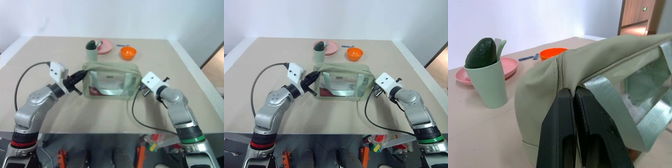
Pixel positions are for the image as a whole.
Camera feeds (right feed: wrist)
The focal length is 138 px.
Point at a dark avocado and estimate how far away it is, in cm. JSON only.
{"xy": [481, 53], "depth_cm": 26.4}
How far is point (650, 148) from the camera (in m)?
0.132
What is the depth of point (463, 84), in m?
0.425
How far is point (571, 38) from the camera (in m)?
0.895
